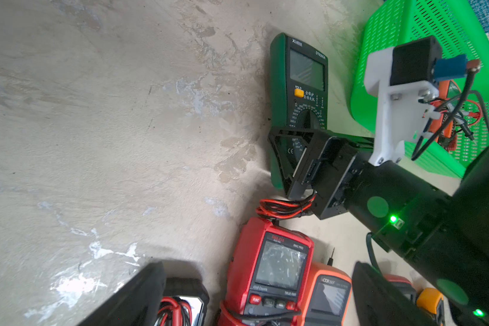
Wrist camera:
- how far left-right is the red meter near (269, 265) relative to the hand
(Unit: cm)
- right: 1.0 cm
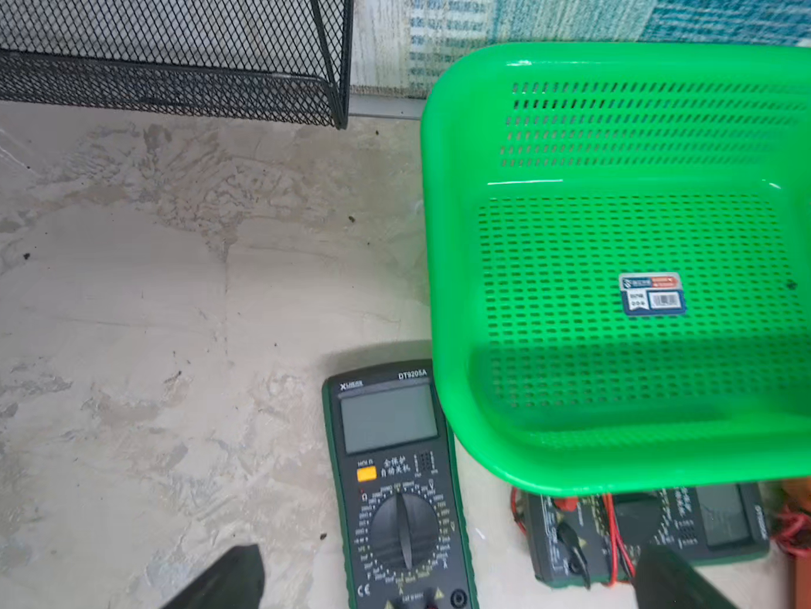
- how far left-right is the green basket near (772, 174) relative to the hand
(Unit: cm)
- right: 29.0 cm
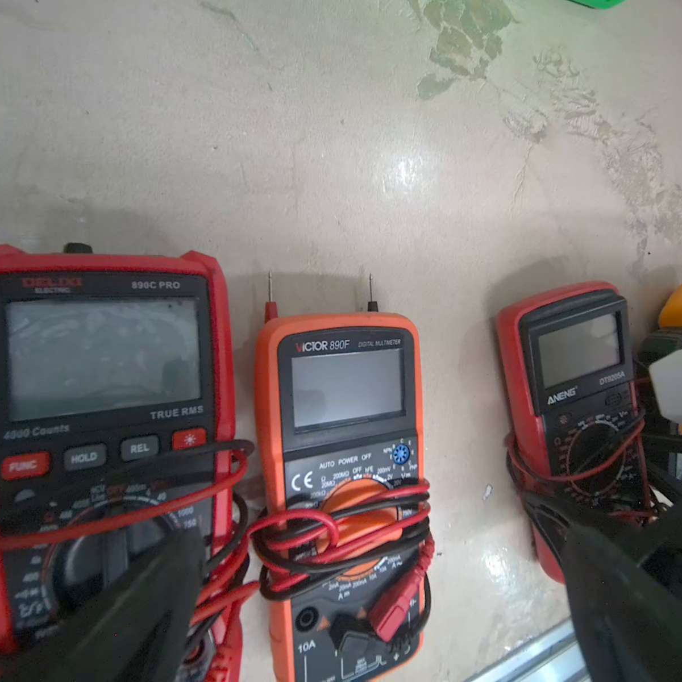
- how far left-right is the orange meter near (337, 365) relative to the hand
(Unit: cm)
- left: 2.2 cm
